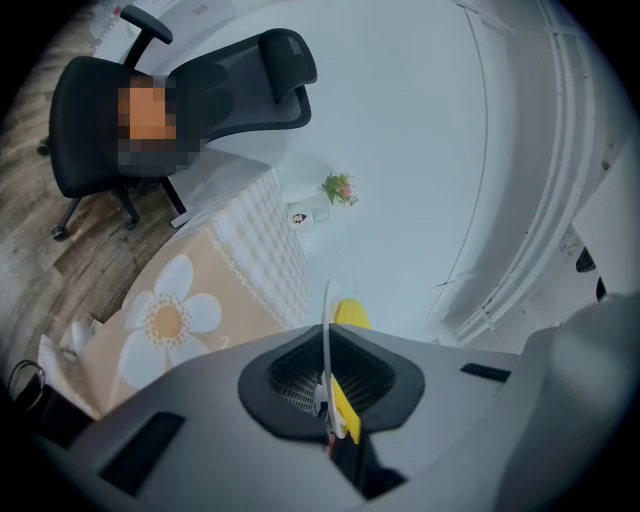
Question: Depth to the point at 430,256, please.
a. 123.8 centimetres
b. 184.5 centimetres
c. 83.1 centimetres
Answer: a

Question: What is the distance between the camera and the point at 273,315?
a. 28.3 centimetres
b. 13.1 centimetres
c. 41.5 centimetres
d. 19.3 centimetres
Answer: c

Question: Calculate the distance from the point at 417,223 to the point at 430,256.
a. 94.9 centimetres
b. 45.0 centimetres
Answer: b

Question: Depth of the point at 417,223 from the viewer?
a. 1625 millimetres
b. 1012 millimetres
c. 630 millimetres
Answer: b

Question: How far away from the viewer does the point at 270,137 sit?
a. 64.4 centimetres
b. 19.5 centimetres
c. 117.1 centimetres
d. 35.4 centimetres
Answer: a

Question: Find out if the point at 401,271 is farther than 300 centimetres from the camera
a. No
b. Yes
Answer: a

